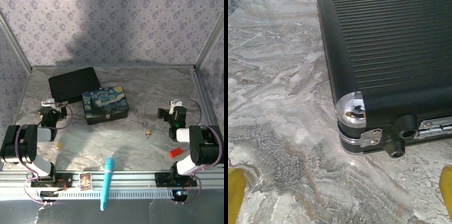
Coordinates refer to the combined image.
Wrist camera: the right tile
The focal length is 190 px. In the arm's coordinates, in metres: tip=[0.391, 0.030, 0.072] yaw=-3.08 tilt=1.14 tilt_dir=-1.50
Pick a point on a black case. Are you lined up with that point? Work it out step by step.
Black case: pixel (415, 61)
Spot straight below the gripper: (343, 205)
Offset right in the image ≈ 0.048 m
Offset up in the image ≈ 0.069 m
Image right, in the arm's axes = (cos(yaw), sin(yaw)) = (cos(-3.08), sin(-3.08)) = (-0.998, -0.062)
Image up, in the arm's axes = (-sin(yaw), cos(yaw)) = (0.062, -0.998)
Move = offset right × image right + offset up × image up = 0.048 × (-0.998, -0.062) + 0.069 × (0.062, -0.998) = (-0.044, -0.072) m
New position = tip + move = (0.391, 0.030) + (-0.044, -0.072) = (0.347, -0.042) m
Length of the move = √((-0.044)² + (-0.072)²) = 0.084 m
Lined up (within 0.02 m)? 0.084 ≥ 0.02, so no
